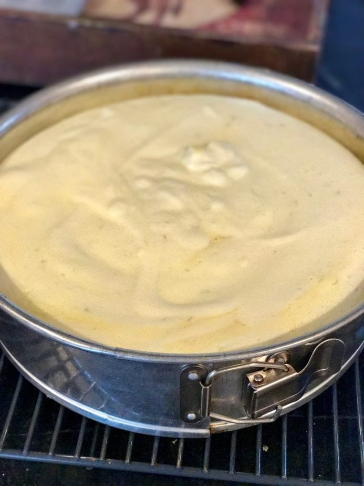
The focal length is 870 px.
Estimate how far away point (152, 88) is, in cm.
69.9
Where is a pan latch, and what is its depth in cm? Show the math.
Position in the image: (257, 384)
Opposite edges: (180, 404), (341, 362)
Apparent span = √((341 - 180)² + (404 - 362)²) = 166 px
Real span ≈ 9.5 cm
Depth = focal length · real span / apparent span = 870 · 9.5 / 166 = 49.8 cm
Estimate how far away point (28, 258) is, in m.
0.559
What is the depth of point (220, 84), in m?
0.694
